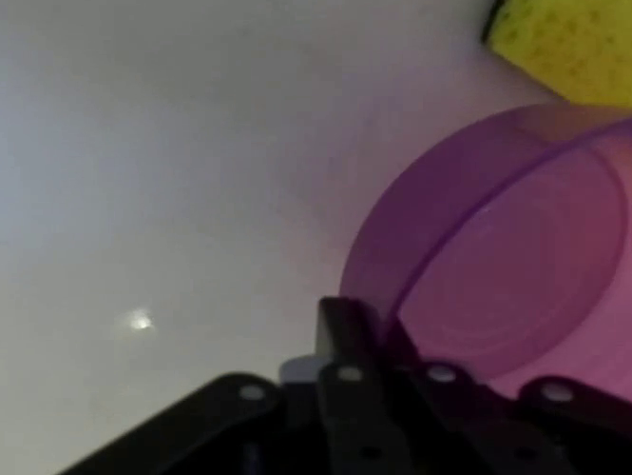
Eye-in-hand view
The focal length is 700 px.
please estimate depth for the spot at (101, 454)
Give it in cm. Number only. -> 9.9
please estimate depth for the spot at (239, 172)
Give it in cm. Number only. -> 18.7
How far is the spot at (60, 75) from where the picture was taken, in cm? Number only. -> 15.9
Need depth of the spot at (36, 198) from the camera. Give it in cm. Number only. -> 17.0
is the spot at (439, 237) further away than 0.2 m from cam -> No.
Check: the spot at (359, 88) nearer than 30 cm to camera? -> Yes.
